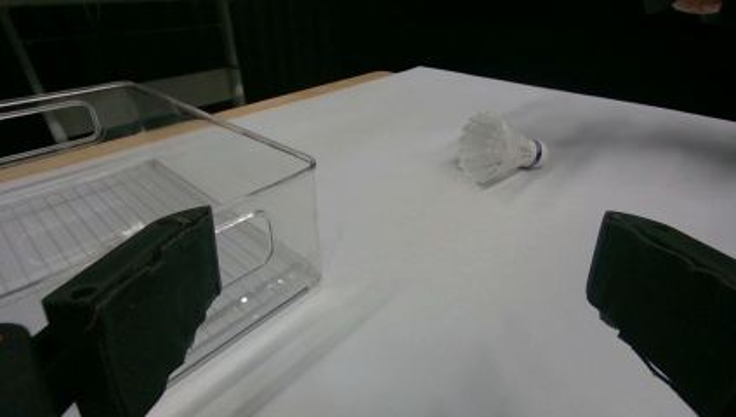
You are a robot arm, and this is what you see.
<question>Say the depth of the spot at (158, 30). I need it in inches.</question>
<answer>58.5 inches</answer>
<question>How far away does the spot at (658, 181) sit from the point where this was shot? I need it in inches.</question>
<answer>13.4 inches</answer>
<question>How far does the camera sit from the spot at (358, 304)? I need it in inches.</question>
<answer>8.4 inches</answer>
<question>Estimate the extra distance from the camera to the spot at (136, 153) compared with the spot at (341, 198). I need it in inches.</question>
<answer>2.7 inches</answer>
<question>Identify whichever of the spot at (407, 353) and the spot at (481, 65) lies farther from the camera.</question>
<answer>The spot at (481, 65)</answer>
